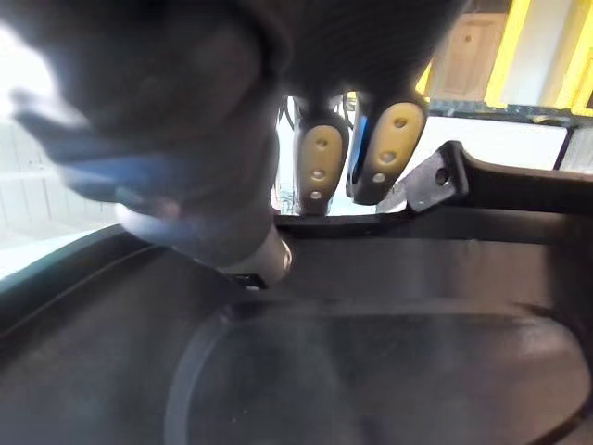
The spot at pixel (172, 246) and the shell located at (389, 352): which one is nearer to the camera?
=> the spot at pixel (172, 246)
Report the point-to-point distance between the shell located at (389, 352) and the spot at pixel (172, 246). I need it in m.
=> 0.099 m
At what distance from the camera does the spot at pixel (464, 366) appear (m)?
=> 0.122 m
please estimate depth for the spot at pixel (93, 194)
I need it in m.
=> 0.050 m
Based on this photo, what's the distance between the spot at pixel (208, 383) and the spot at pixel (464, 366) (m)?
=> 0.107 m
Can you tell how far the spot at pixel (24, 76) is from the camera (m)?
=> 0.036 m
How far does the spot at pixel (438, 175) lie from the point of view of this shot (m)?
=> 0.093 m
